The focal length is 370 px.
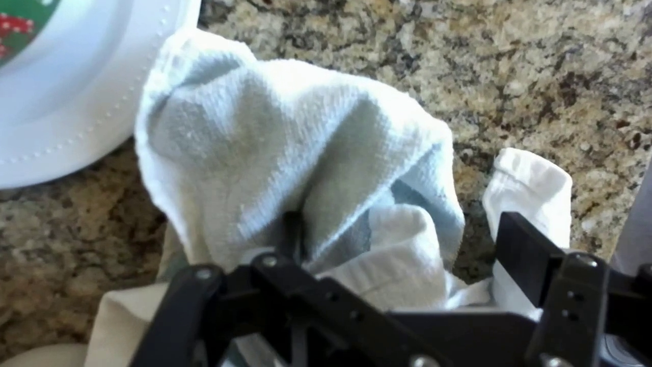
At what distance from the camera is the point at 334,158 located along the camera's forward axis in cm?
14.0

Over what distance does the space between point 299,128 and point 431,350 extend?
0.083 metres

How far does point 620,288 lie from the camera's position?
112 millimetres

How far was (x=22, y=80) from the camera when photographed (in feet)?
0.461

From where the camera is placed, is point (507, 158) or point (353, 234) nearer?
point (353, 234)

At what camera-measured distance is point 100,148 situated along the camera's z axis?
0.148 m

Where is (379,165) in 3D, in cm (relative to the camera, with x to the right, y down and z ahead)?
(1.8, -0.7, 13.3)

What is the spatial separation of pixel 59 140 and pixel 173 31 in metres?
0.062

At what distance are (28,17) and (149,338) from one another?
0.120 metres

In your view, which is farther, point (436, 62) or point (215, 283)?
point (436, 62)

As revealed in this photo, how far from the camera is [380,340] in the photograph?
7.5 centimetres

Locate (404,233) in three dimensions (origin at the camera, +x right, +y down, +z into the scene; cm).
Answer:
(2.9, 1.9, 14.3)

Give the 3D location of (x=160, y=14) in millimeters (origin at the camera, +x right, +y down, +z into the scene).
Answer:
(-62, -63, 138)

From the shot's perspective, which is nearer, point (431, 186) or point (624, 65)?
point (431, 186)

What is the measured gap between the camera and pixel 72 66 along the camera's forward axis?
0.465 feet

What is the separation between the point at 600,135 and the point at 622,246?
7.1 centimetres

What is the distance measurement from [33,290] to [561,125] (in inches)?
10.43

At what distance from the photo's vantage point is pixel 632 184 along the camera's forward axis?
197mm

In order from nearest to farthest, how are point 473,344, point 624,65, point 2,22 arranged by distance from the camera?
1. point 473,344
2. point 2,22
3. point 624,65

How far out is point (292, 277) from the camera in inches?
4.17

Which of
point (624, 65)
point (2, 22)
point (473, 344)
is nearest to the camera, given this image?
point (473, 344)

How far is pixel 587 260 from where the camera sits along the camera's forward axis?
0.116 meters

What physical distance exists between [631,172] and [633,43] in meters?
0.065
